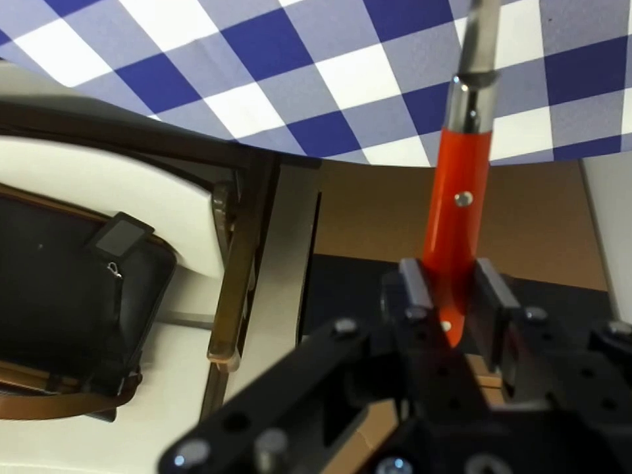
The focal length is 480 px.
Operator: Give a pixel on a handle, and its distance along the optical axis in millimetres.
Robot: column 459, row 197, 142mm
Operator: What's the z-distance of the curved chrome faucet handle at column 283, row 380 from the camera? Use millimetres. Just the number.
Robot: no curved chrome faucet handle in this image
